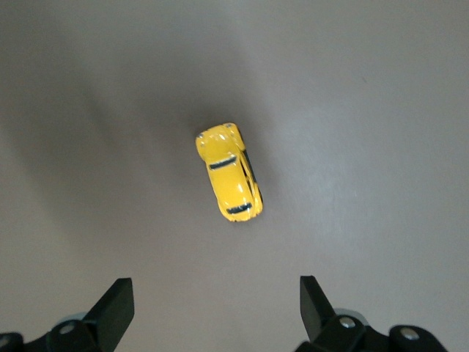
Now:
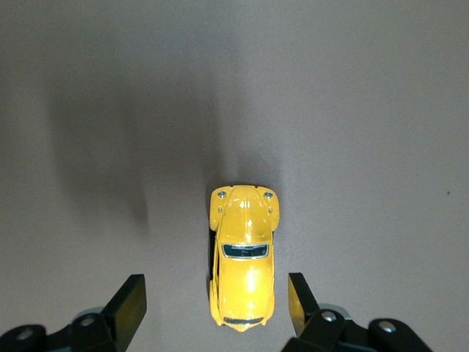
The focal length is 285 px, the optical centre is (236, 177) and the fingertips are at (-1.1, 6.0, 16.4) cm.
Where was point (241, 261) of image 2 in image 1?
[222, 170]
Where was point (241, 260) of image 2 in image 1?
[222, 169]
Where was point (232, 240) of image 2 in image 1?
[214, 160]
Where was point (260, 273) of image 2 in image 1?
[236, 173]
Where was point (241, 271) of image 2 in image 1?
[224, 176]
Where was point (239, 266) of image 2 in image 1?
[222, 173]
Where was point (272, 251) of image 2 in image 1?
[242, 159]
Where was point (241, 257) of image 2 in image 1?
[221, 168]
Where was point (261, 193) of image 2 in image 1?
[225, 127]
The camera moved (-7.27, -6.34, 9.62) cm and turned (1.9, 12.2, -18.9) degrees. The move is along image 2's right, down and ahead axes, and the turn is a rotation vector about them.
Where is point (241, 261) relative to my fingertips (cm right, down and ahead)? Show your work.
Same point in image 1: (222, 170)
Lens distortion: small
Corrected for the turn = (222, 170) rotated by (-1.9, -12.2, 18.9) degrees = (162, 165)
Parallax in y = 165 - 261 = -96 px
Pixels from centre = 165 - 177 = -12 px
Depth = (focal length * move down - pixels from centre * move ahead) / parallax = (285 * (-6.34) - (-12) * 9.62) / (-96) = (-1806.9 - (-115.44)) / (-96) = -1691.46 / (-96) = 17.6 cm
Right of the camera = (x - centre x) * depth / focal length = (241 - 236) * 17.6 / 285 = 0.3 cm
Down from the camera = (y - centre y) * depth / focal length = (261 - 177) * 17.6 / 285 = 5.2 cm
Offset = (right, down, depth) - fingertips = (0.3, 5.2, 17.6) - (-1.1, 6.0, 16.4) = (1.4, -0.8, 1.2) cm
Between the fingers? maybe
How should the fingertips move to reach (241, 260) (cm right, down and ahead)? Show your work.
Same point in image 1: (222, 169)
Lens distortion: small
Corrected for the turn = (222, 169) rotated by (-1.9, -12.2, 18.9) degrees = (163, 164)
Parallax in y = 164 - 260 = -96 px
Pixels from centre = 164 - 177 = -13 px
Depth = (focal length * move down - pixels from centre * move ahead) / parallax = (285 * (-6.34) - (-13) * 9.62) / (-96) = (-1806.9 - (-125.06)) / (-96) = -1681.84 / (-96) = 17.5 cm
Right of the camera = (x - centre x) * depth / focal length = (241 - 236) * 17.5 / 285 = 0.3 cm
Down from the camera = (y - centre y) * depth / focal length = (260 - 177) * 17.5 / 285 = 5.1 cm
Offset = (right, down, depth) - fingertips = (0.3, 5.1, 17.5) - (-1.1, 6.0, 16.4) = (1.4, -0.9, 1.1) cm
Between the fingers? maybe
